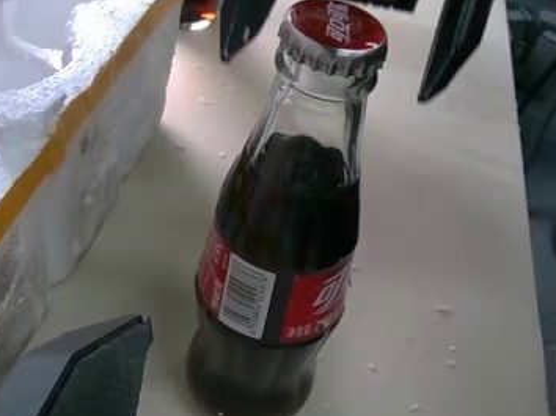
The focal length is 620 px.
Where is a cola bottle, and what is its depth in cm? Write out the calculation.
Location: (281, 240)
Edges: (219, 198), (357, 235)
Size in the image = sqrt((357 - 219)^2 + (235 - 198)^2) = 143 px
True size: about 4.4 cm
Distance = focal length * true size / size in the image = 620 * 4.4 / 143 = 19.1 cm
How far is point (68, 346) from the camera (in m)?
0.080
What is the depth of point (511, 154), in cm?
43.9
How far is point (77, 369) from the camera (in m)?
0.074
